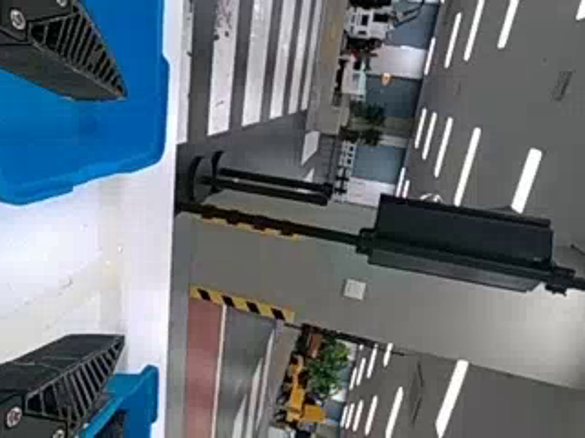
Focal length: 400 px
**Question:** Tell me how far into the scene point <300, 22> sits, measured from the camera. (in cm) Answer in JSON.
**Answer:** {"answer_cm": 473}

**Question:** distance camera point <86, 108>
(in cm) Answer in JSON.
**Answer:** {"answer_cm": 43}

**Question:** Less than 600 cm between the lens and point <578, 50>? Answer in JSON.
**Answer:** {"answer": true}

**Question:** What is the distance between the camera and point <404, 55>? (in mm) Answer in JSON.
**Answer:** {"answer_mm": 10236}

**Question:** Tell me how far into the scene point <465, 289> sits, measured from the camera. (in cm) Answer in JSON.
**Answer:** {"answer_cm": 246}

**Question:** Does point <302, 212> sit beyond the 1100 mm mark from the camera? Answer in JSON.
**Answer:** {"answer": true}

